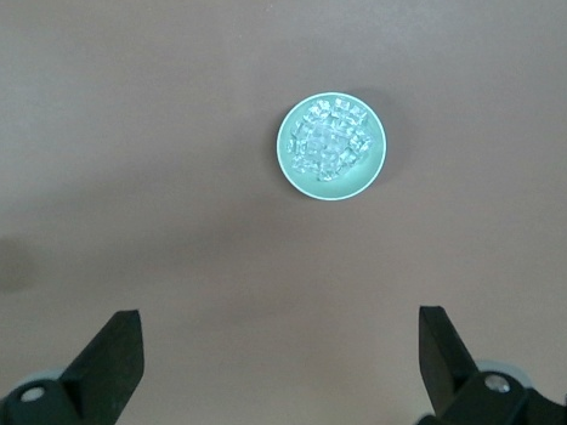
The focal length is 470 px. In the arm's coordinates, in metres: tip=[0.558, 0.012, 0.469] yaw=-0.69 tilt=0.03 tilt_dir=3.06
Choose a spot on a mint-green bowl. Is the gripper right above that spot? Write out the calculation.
Mint-green bowl: pixel (362, 174)
Spot straight below the gripper: (310, 144)
Offset right in the picture ~ 0.067 m
Offset up in the picture ~ -0.038 m
Picture right, in the arm's axes = (cos(yaw), sin(yaw)) = (cos(-0.69), sin(-0.69)) = (0.771, -0.637)
Picture up, in the arm's axes = (-sin(yaw), cos(yaw)) = (0.637, 0.771)
Move = offset right * picture right + offset up * picture up = 0.067 * (0.771, -0.637) + (-0.038) * (0.637, 0.771) = (0.027, -0.072) m
Goal = tip + move = (0.558, 0.012) + (0.027, -0.072) = (0.585, -0.060) m
Length of the move = sqrt(0.027**2 + (-0.072)**2) = 0.077 m
Lined up (within 0.02 m)? 0.077 >= 0.02, so no
